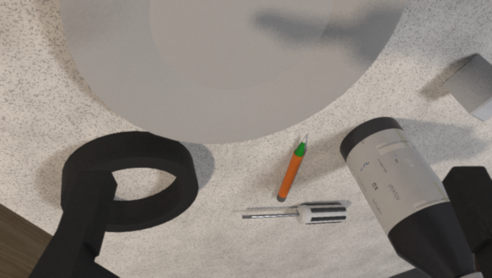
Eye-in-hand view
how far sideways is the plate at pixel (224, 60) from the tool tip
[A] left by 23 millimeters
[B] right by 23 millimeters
[A] left by 23 millimeters
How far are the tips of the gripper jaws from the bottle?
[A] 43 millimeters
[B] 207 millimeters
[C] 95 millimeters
[B] 207 millimeters
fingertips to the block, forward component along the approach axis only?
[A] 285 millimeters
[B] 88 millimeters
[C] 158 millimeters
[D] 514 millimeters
[C] 158 millimeters
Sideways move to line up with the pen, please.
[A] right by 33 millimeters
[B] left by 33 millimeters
[A] right by 33 millimeters
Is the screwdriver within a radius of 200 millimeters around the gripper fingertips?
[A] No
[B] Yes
[A] No
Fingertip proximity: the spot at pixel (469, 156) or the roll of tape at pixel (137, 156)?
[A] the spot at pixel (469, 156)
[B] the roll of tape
[B] the roll of tape
